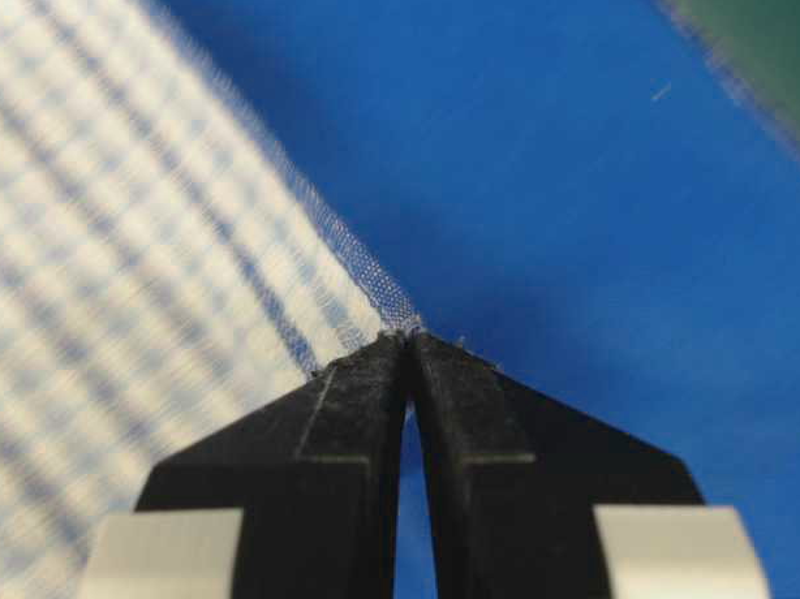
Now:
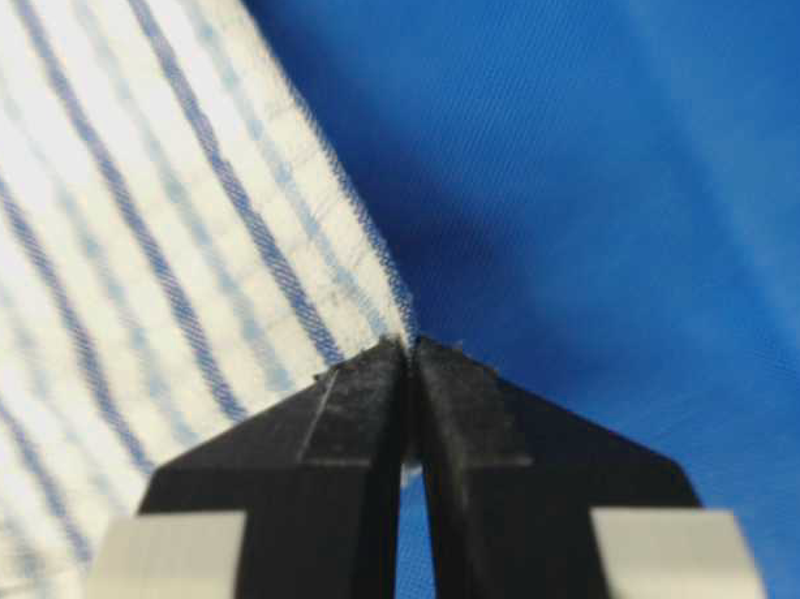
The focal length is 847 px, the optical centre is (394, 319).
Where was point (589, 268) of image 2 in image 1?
hidden
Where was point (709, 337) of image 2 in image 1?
hidden
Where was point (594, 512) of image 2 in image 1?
on the gripper
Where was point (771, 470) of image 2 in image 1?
out of view
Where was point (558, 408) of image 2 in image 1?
on the gripper
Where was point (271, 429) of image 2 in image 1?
on the gripper
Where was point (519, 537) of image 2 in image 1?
on the gripper
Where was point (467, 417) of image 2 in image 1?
on the gripper
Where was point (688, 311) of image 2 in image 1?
hidden
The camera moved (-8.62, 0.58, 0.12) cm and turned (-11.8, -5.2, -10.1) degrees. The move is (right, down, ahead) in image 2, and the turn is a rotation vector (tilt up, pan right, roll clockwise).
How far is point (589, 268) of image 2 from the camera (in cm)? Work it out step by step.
In image 1: hidden, so can't triangulate
Depth by eye ≈ 20.8 cm
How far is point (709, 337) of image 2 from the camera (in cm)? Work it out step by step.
In image 1: hidden, so can't triangulate
Depth by eye ≈ 20.6 cm
